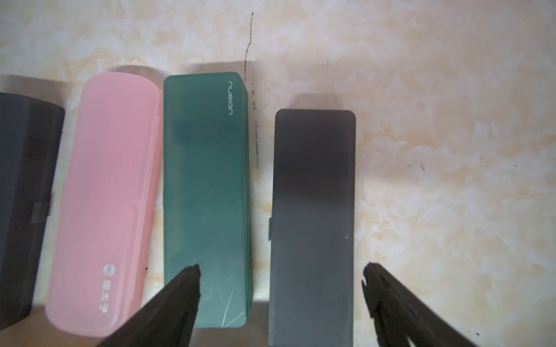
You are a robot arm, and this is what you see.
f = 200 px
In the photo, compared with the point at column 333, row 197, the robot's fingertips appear lower.
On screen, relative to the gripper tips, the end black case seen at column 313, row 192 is higher.
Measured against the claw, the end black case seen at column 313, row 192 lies right.
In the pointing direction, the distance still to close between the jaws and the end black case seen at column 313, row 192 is 0.077 metres.
